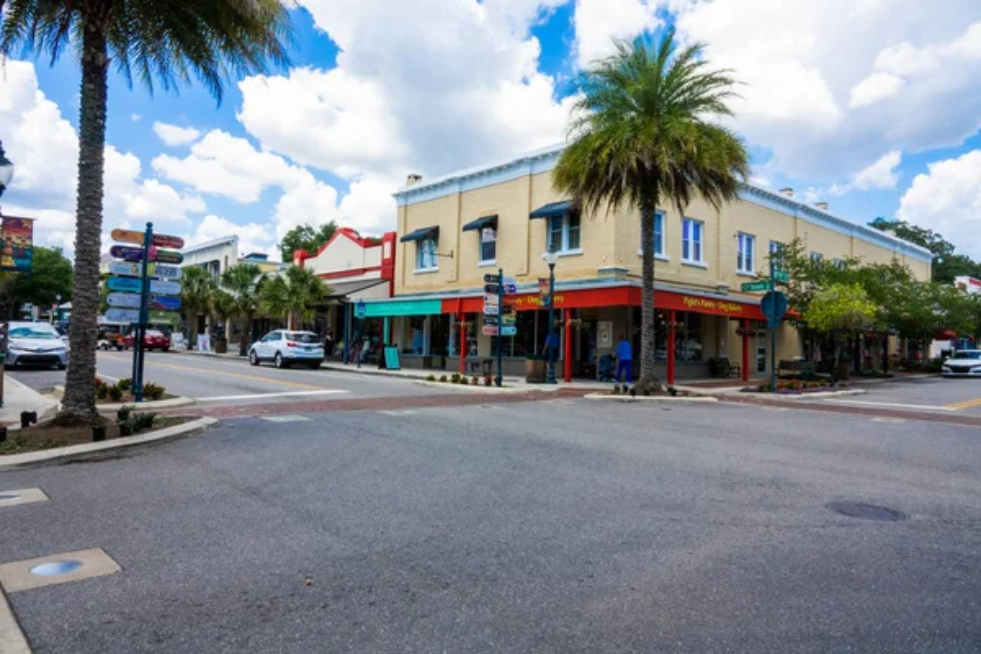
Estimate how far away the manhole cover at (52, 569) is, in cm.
415.6
